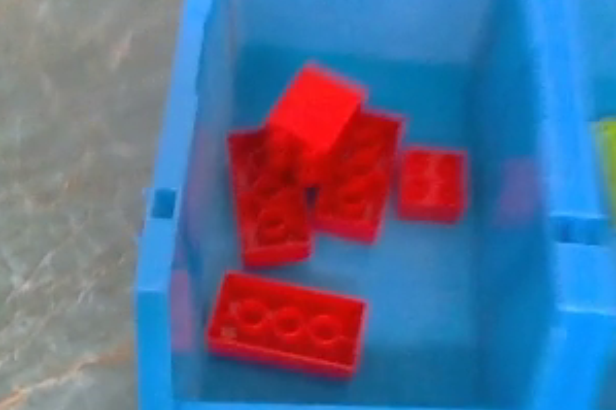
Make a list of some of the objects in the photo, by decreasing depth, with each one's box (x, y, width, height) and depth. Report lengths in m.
- red toy brick: [398, 148, 70, 75]; 0.397 m
- red toy brick: [313, 109, 89, 134]; 0.386 m
- red toy brick: [227, 130, 84, 138]; 0.374 m
- red toy brick: [266, 64, 99, 101]; 0.362 m
- red toy brick: [206, 272, 161, 107]; 0.348 m

